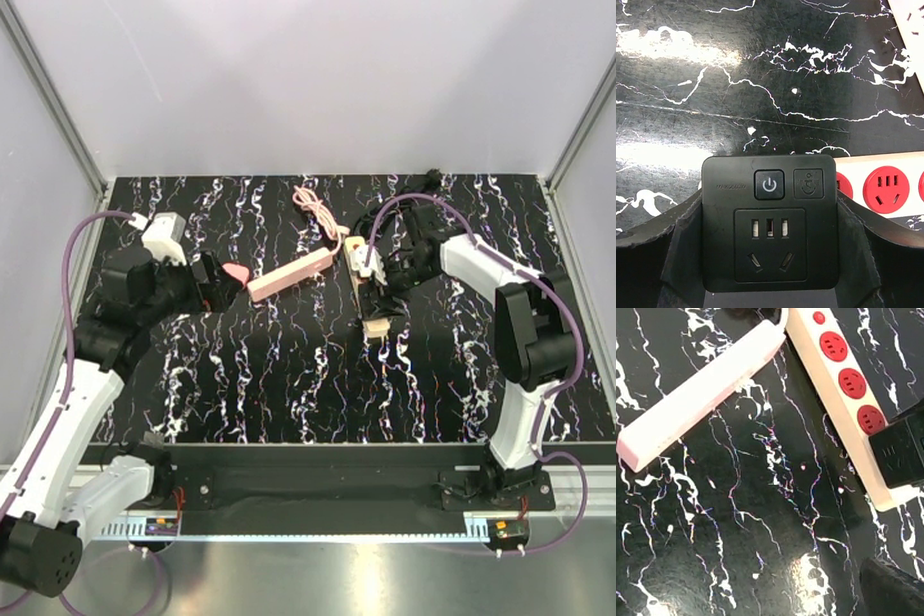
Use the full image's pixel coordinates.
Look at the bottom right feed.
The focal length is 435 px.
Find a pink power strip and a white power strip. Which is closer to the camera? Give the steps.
Pink power strip: pixel (702, 397), depth ≈ 37.9 cm
White power strip: pixel (835, 350), depth ≈ 46.4 cm
Compare the depths: 37.9 < 46.4
Closer to the camera: pink power strip
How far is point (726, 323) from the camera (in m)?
0.459
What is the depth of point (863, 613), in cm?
43.9
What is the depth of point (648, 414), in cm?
35.9
